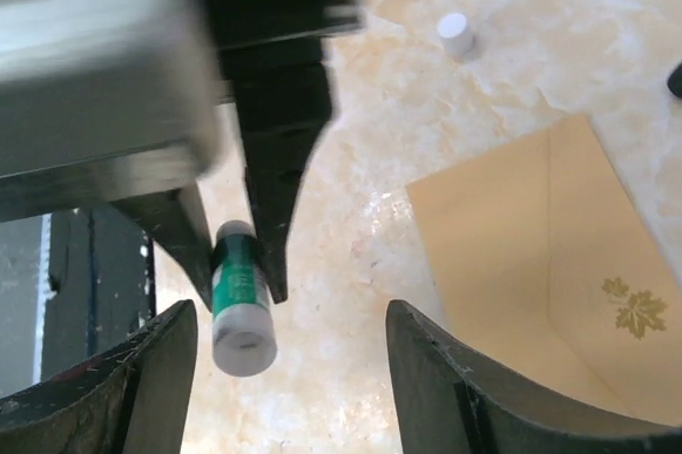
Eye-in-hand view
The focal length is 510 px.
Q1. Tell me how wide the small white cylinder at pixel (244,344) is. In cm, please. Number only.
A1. 1.8

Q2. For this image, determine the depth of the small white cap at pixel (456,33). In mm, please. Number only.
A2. 326

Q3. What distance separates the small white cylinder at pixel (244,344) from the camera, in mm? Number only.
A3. 152

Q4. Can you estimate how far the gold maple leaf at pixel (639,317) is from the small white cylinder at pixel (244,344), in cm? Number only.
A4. 20.4

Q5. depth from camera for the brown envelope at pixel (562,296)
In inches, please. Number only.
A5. 10.4

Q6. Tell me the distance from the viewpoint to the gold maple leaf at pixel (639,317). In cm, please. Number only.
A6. 24.6

